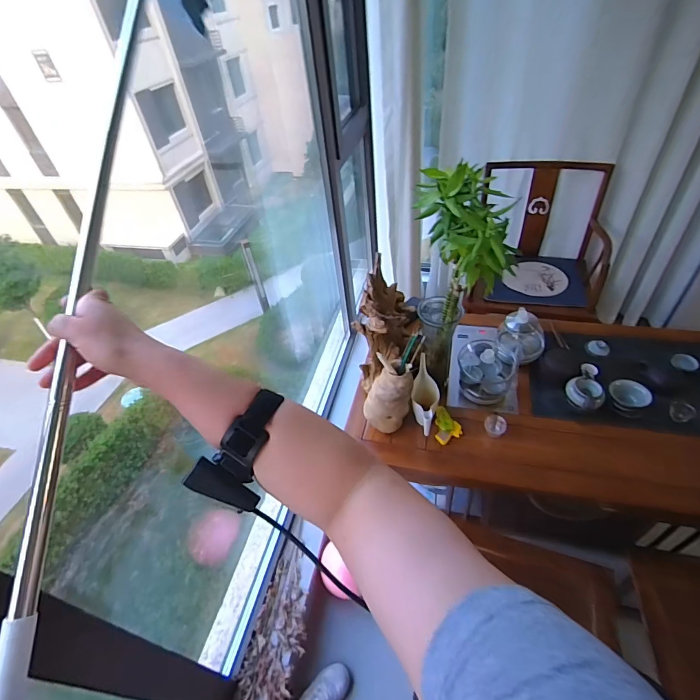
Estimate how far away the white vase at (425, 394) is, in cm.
108.8
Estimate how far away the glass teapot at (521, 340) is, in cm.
121.0
